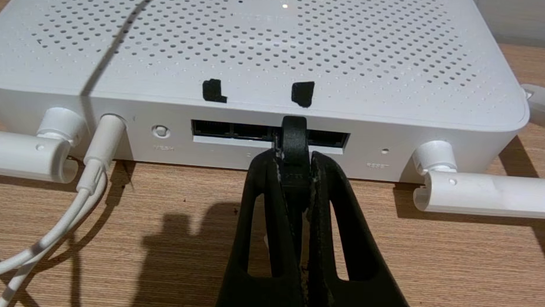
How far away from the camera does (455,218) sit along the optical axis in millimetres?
172

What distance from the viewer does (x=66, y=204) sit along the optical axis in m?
0.156

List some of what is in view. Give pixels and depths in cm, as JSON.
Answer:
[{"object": "router", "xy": [260, 34], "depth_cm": 16.5}]

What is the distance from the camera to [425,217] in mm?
171

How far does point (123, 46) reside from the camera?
15.3cm

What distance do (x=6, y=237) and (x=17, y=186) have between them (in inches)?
0.97

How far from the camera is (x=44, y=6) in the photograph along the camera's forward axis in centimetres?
16.3

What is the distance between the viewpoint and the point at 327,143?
0.520ft

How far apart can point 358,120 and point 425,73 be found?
41 millimetres

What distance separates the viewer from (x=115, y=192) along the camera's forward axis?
0.162 m

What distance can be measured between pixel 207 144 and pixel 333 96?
0.178 feet

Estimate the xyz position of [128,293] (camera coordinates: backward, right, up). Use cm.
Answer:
(-13.6, -5.4, -5.2)

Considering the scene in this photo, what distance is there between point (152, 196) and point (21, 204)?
0.055 m

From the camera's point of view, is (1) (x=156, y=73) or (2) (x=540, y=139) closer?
(1) (x=156, y=73)

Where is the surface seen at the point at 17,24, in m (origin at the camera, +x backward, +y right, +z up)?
(-0.156, -0.105, 0.053)

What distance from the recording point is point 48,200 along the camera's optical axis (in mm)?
157
